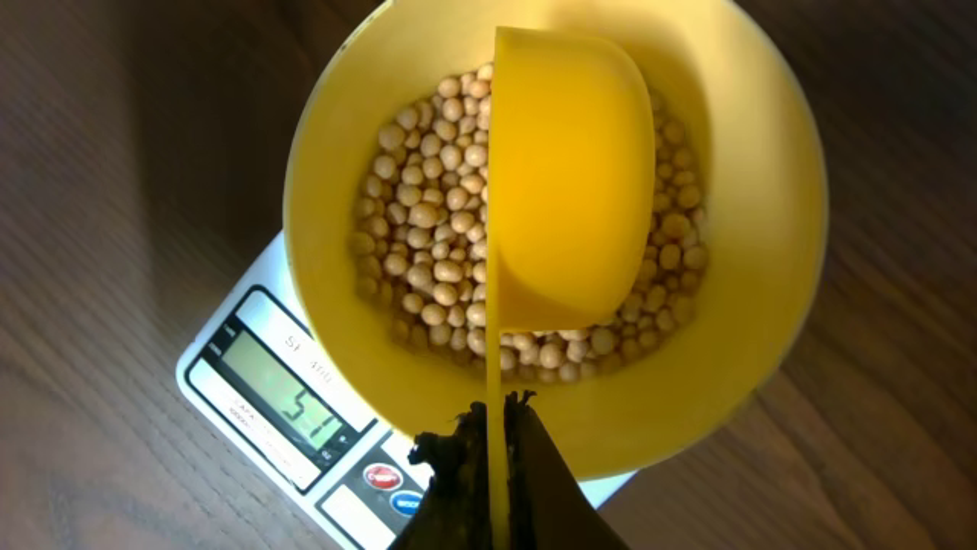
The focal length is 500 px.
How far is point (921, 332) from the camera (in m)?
0.183
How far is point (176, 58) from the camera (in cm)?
19.4
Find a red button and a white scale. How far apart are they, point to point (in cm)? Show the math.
Red button: pixel (385, 478), depth: about 19.2 cm
White scale: pixel (260, 379), depth: about 19.0 cm
Difference in the image plane: about 6.2 cm
Depth difference = 19.2 - 19.0 = 0.2 cm
Distance = sqrt(difference in the image plane^2 + depth difference^2) = sqrt(6.2^2 + 0.2^2) = 6.2 cm
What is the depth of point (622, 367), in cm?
14.6
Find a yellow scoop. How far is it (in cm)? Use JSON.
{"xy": [571, 147], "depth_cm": 9.7}
